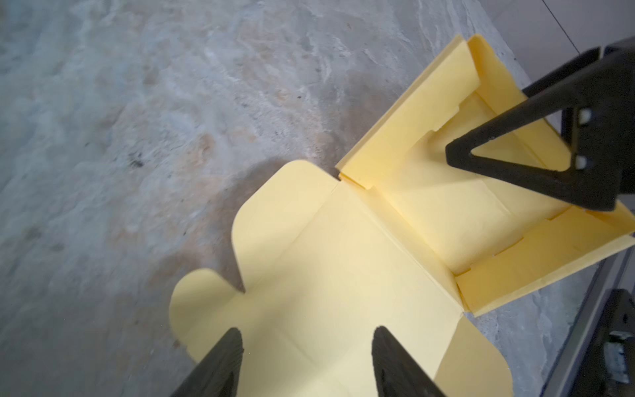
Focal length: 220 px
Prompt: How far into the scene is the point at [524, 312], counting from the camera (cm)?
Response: 23.2 cm

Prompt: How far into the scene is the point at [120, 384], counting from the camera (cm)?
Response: 11.6 cm

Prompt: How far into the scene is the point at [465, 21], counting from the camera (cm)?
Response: 36.5 cm

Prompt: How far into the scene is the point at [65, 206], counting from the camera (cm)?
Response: 12.8 cm

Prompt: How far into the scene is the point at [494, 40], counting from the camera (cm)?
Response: 38.4 cm

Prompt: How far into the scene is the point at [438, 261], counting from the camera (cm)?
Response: 20.3 cm

